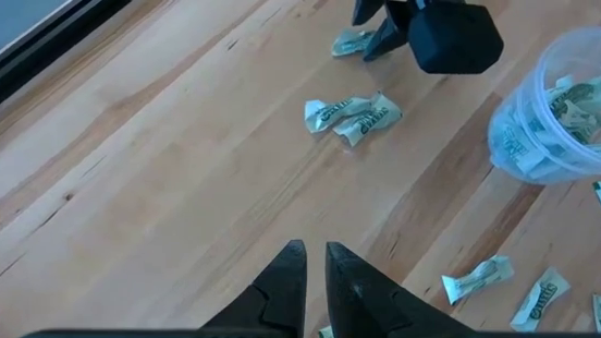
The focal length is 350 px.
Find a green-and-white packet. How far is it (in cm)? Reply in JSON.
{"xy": [493, 272], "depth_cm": 27.7}
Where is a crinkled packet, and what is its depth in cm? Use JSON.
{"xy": [384, 113], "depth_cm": 31.4}
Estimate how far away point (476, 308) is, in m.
0.280
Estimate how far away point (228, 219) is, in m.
0.293
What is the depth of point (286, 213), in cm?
29.6
